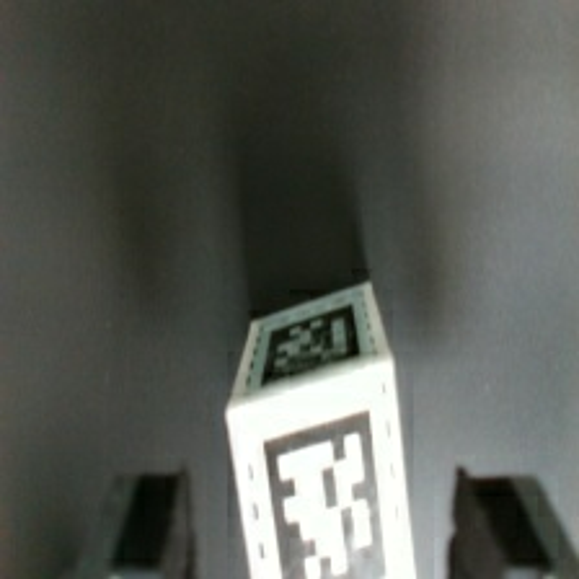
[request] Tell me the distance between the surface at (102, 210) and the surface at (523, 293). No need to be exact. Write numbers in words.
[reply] Ten centimetres.
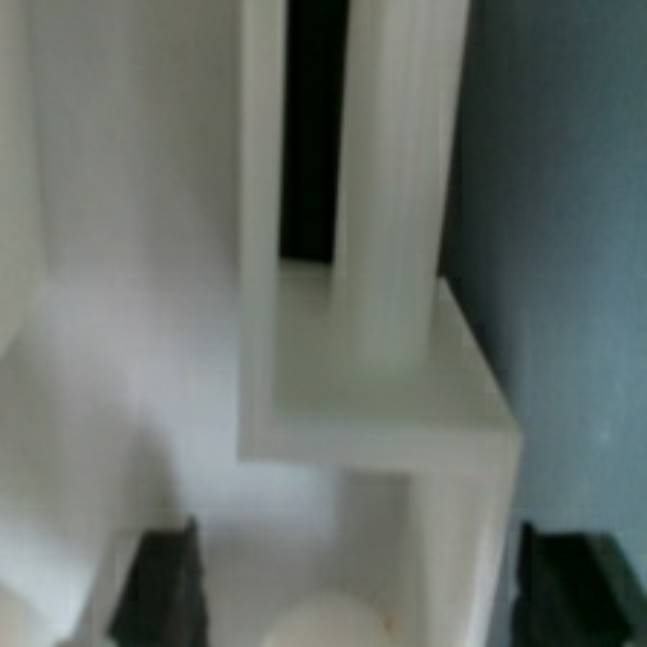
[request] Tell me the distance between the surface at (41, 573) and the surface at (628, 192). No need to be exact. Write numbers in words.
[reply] Eleven centimetres.
